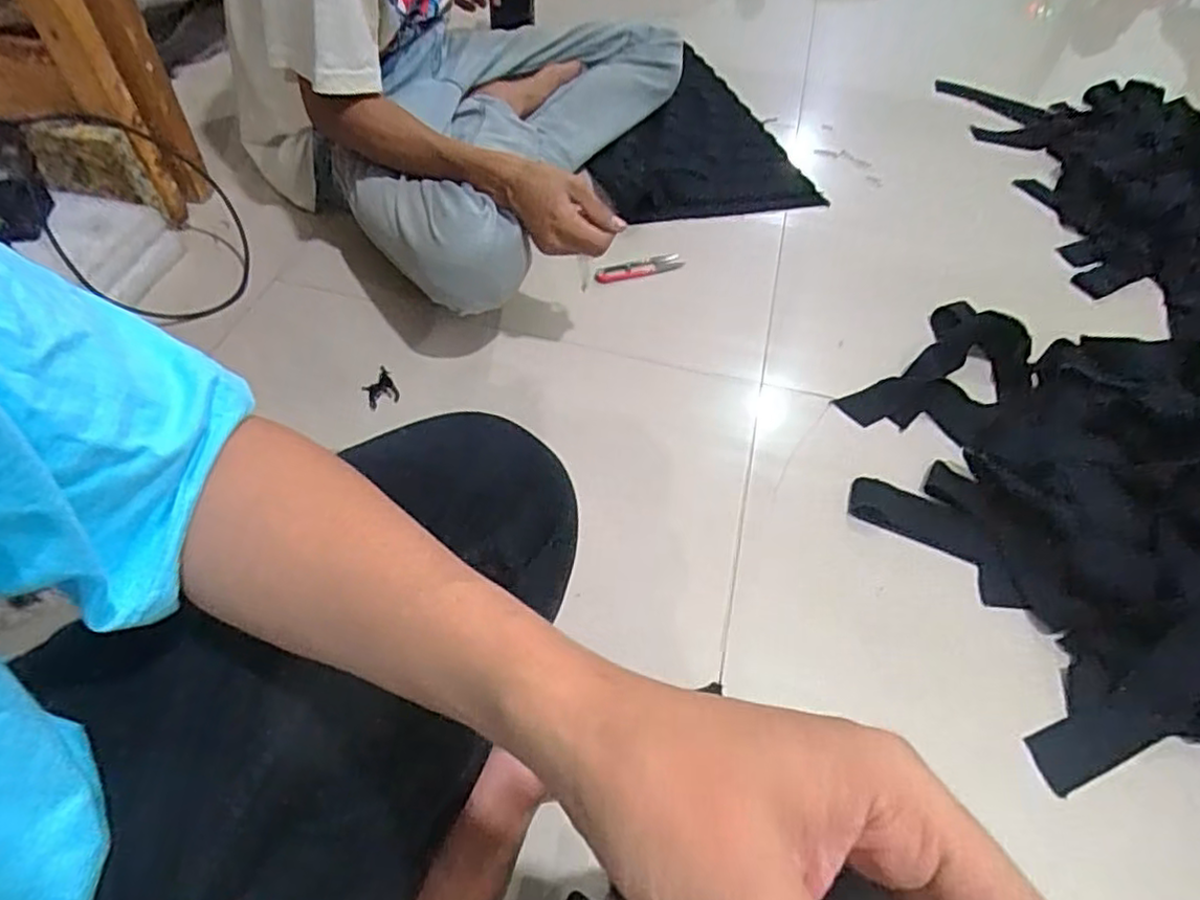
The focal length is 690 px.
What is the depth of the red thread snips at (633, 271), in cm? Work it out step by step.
Endpoints: (593, 278), (682, 260)
Real size ≈ 11.8 cm
Size in pixels = √((682 − 593)² + (278 − 260)²) = 91 px
Depth = focal length × real size ÷ size in pixels = 690 × 11.8 ÷ 91 = 89.5 cm
